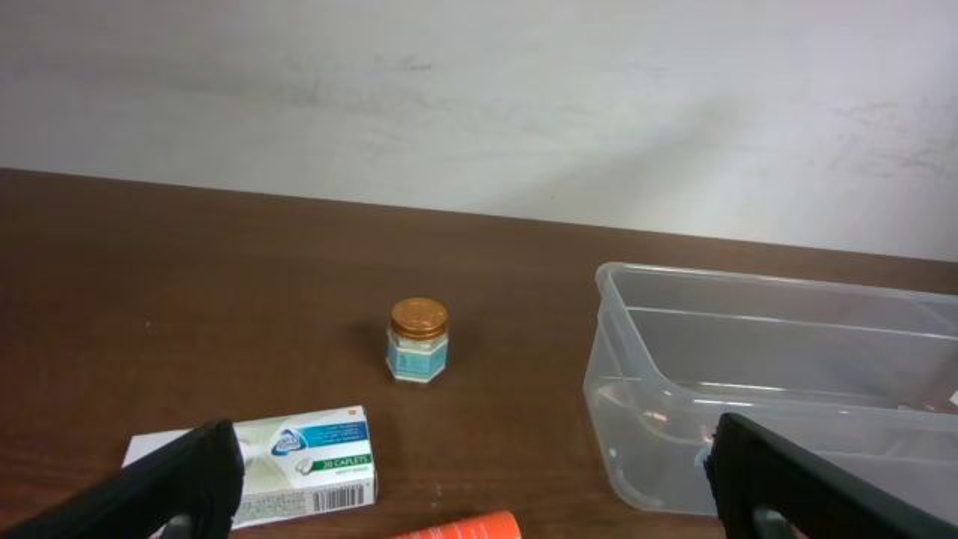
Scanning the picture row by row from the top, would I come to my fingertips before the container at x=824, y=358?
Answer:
No.
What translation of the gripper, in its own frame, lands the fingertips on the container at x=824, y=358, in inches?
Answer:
10.5 inches to the right, 6.0 inches down, 9.3 inches forward.
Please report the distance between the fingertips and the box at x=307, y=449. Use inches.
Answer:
~7.9 inches.
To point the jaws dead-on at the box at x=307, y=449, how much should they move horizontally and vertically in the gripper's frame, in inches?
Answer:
3.7 inches to the left, 5.1 inches down.
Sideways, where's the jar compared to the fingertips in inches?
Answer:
1.7 inches to the left.
